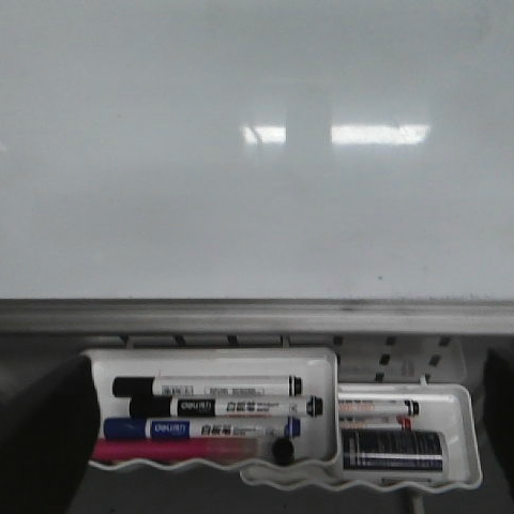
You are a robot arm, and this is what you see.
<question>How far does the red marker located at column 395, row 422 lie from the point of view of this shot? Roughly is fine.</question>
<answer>approximately 46 cm</answer>
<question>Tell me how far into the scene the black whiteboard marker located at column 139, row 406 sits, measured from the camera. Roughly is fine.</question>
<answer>approximately 40 cm</answer>
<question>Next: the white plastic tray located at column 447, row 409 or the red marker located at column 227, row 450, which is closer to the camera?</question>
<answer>the red marker</answer>
